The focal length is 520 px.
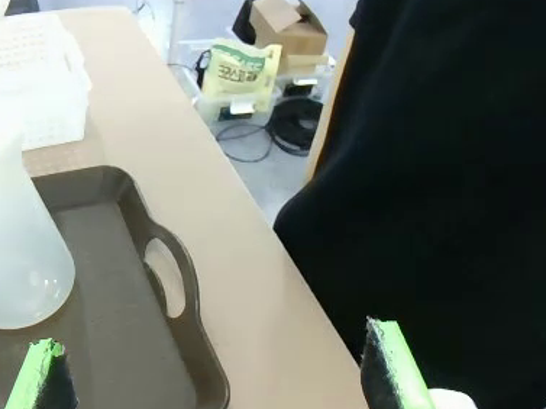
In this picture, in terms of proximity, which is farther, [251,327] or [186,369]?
[251,327]

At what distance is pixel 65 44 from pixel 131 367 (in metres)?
0.427

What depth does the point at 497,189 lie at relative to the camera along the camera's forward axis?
1.087ft

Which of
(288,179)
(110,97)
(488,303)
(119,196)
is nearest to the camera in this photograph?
(488,303)

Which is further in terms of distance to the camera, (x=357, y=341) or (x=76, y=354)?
(x=357, y=341)

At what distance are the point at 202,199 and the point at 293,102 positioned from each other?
168.6cm

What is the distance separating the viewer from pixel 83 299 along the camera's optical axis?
0.417m

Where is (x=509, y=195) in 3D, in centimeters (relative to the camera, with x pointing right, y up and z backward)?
(15.7, 0.7, -32.6)

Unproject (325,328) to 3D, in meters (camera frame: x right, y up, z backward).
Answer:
(0.047, -0.108, -0.453)

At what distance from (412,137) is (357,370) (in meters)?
0.197

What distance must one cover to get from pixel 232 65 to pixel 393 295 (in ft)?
5.263

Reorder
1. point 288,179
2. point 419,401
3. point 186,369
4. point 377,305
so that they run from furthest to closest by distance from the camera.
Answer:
point 288,179 → point 377,305 → point 186,369 → point 419,401

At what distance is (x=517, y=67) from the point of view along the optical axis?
0.297m

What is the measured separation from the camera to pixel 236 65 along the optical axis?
1903 mm

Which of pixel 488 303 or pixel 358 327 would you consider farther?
pixel 358 327

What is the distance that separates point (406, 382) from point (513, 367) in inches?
12.01

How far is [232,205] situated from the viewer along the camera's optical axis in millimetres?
541

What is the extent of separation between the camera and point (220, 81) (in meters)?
1.919

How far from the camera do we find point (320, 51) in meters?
2.245

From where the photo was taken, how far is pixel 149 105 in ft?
2.117

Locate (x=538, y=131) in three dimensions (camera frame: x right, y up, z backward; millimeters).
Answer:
(166, 46, -298)

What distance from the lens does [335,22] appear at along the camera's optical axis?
3461 mm

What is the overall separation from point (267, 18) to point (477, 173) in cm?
202.9
